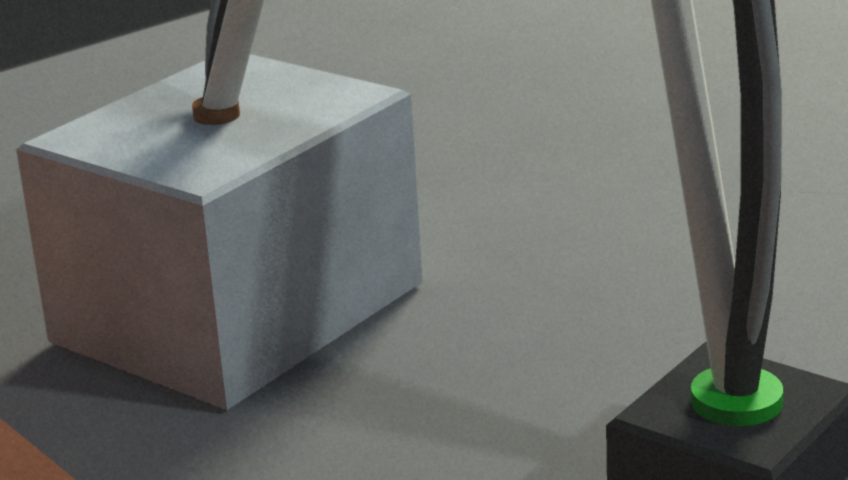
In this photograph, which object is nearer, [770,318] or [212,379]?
[212,379]

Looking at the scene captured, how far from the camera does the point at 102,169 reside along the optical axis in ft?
2.046

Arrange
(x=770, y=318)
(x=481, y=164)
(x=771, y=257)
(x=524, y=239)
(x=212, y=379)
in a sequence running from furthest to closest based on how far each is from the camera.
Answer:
(x=481, y=164) > (x=524, y=239) > (x=770, y=318) > (x=212, y=379) > (x=771, y=257)

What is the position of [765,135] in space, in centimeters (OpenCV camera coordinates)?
(9.7, -3.0, 52.8)

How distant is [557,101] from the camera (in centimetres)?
86.6

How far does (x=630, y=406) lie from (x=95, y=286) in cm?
20.0

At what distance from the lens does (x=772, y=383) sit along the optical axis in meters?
0.562

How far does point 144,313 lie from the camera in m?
0.638

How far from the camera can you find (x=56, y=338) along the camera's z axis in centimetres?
67.7

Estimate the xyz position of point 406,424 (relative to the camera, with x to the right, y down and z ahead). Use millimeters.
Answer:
(-6, 61, 620)

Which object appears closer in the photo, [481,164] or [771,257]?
[771,257]

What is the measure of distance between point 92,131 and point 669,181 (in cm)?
25.4

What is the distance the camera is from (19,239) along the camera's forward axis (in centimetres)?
76.4

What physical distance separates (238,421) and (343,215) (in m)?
0.083

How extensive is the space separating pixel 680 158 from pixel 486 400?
120mm

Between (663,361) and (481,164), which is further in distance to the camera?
(481,164)

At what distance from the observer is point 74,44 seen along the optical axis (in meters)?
3.624

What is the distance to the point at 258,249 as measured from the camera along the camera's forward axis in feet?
2.047

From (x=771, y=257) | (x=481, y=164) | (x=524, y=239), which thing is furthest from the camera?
(x=481, y=164)

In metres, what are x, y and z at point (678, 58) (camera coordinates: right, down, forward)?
(0.076, -0.054, 0.555)

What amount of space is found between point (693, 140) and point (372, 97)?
0.150 metres

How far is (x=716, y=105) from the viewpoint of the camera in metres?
0.851

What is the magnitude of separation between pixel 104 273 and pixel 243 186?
6.8cm
